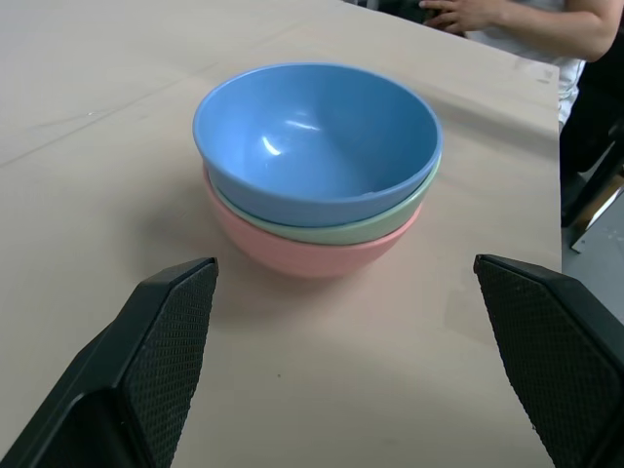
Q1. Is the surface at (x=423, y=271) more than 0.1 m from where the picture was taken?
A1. Yes

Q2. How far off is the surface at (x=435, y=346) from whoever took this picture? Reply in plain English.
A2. From the lens, the surface at (x=435, y=346) is about 0.213 m away.

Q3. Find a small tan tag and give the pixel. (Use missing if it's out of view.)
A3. missing

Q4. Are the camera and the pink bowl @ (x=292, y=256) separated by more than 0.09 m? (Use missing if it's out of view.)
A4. Yes

